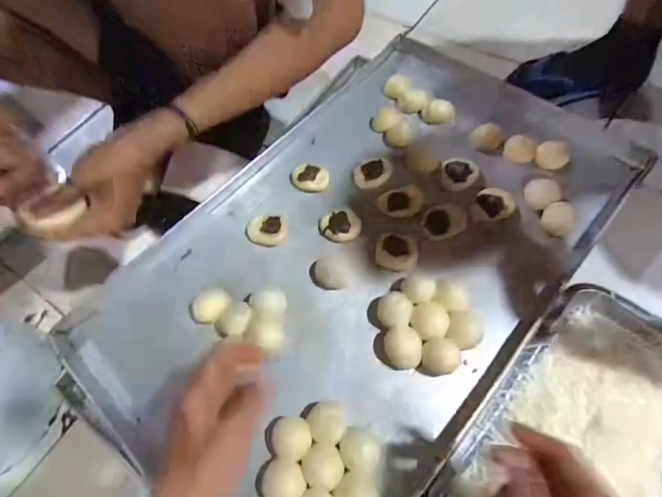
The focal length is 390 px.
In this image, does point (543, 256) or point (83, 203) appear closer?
point (83, 203)

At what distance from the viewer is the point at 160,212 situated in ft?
1.901

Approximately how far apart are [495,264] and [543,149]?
7.84 inches

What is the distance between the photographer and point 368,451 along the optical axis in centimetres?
41.0

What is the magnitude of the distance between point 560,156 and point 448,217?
0.611 ft

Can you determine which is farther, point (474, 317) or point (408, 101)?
point (408, 101)

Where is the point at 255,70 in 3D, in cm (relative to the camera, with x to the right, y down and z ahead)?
(-8.0, -18.9, 41.5)

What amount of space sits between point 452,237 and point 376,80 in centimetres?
33.0

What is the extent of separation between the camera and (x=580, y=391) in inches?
17.29

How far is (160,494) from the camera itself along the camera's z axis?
10.30 inches

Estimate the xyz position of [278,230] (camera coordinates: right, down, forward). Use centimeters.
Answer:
(-7.3, -2.6, 55.3)

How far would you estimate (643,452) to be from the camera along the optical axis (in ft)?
1.382

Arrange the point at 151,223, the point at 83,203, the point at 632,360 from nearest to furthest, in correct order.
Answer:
the point at 83,203, the point at 632,360, the point at 151,223

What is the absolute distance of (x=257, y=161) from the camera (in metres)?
0.594

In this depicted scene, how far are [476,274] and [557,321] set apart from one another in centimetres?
10.5

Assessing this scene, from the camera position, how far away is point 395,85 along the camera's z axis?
64.2cm

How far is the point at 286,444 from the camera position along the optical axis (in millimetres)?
414

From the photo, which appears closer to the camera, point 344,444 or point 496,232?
point 344,444

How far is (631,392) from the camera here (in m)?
0.440

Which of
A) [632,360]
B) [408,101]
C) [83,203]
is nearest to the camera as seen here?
[83,203]

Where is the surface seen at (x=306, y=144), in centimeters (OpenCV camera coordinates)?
(-3.9, -16.7, 63.0)

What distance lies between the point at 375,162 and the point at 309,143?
4.73 inches

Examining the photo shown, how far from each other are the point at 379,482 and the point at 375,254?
0.861ft
